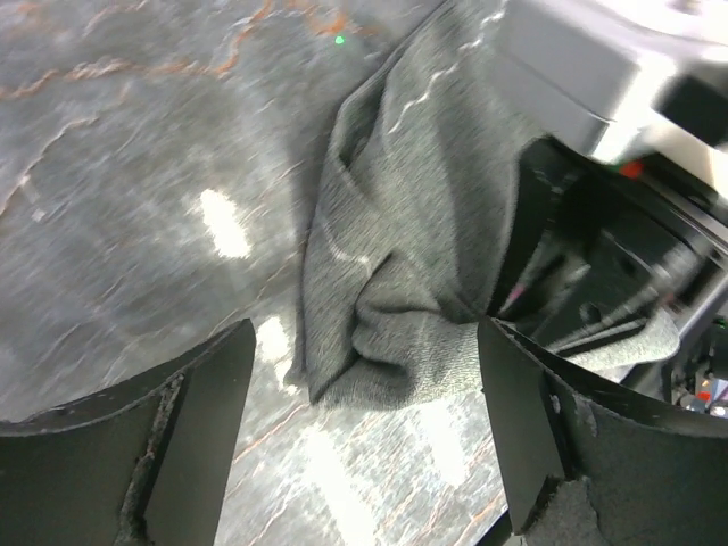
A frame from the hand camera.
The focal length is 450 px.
1. Looking at this frame, should the TCP go left to align with the dark grey napkin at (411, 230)?
(A) No (B) Yes
A
2. how far forward must the claw go to be level with the dark grey napkin
(A) 6.0 cm (B) 3.5 cm (C) 16.8 cm (D) 10.0 cm
A
